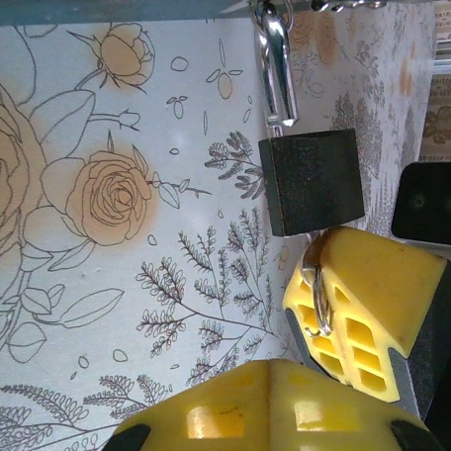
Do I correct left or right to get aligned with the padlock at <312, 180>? right
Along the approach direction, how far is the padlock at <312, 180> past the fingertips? 3.6 cm
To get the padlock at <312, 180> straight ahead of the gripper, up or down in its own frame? up
